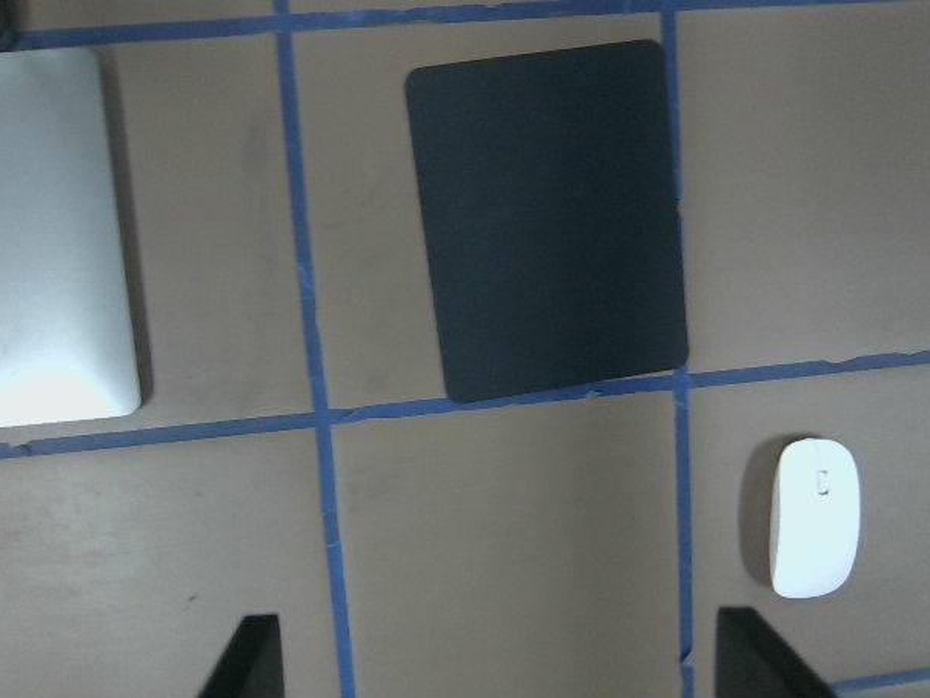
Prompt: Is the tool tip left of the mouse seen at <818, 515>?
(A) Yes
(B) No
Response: A

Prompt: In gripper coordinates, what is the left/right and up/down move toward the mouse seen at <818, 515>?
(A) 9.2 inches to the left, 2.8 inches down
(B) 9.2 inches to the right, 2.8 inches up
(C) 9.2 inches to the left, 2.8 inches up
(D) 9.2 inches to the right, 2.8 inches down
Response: D

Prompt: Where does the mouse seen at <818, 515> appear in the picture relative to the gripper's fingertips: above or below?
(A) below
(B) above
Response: B

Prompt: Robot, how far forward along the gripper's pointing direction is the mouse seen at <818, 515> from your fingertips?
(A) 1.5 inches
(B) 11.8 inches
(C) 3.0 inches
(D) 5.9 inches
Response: B

